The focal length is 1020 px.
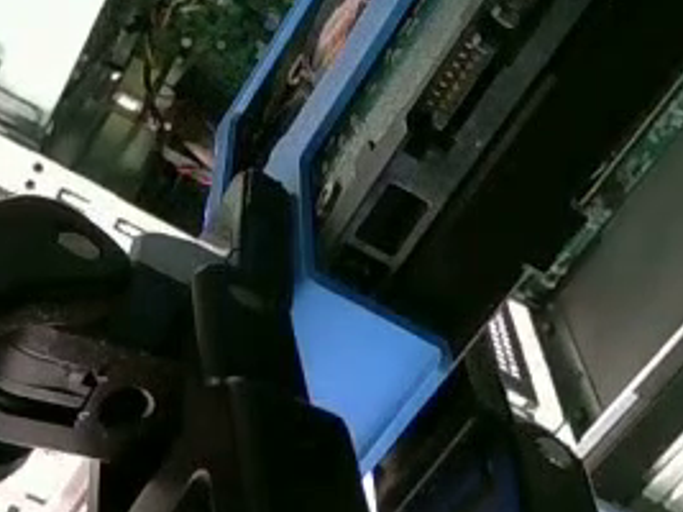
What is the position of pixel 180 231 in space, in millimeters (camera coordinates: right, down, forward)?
(-56, -8, 350)

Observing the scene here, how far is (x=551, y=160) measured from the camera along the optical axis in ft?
0.42

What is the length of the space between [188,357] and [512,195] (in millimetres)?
48

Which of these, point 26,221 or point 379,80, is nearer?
point 26,221

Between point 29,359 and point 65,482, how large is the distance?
0.53m

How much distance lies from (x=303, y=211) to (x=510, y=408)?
41 mm

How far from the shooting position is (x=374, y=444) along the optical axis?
5.41 inches

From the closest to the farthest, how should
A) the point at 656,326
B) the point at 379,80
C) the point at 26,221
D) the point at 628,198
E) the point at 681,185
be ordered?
1. the point at 26,221
2. the point at 379,80
3. the point at 656,326
4. the point at 681,185
5. the point at 628,198

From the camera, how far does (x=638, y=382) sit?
15.02 inches

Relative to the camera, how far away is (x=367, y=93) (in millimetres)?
154

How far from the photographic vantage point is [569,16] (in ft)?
0.40

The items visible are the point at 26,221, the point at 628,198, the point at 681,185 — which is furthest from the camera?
the point at 628,198

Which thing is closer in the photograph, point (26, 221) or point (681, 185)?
point (26, 221)

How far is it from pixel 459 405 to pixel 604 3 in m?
0.05

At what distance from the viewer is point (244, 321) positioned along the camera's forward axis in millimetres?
112

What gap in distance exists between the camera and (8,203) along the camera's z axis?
0.11 meters

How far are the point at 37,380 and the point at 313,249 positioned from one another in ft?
0.16

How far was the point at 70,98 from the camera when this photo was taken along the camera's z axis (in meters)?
0.40

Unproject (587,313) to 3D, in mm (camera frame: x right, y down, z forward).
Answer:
(115, 28, 483)

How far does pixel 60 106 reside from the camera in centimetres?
35.1

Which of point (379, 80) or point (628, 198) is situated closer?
point (379, 80)

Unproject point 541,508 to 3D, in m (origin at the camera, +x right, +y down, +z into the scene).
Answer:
(0.023, 0.029, 0.114)

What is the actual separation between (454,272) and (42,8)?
24.2 centimetres
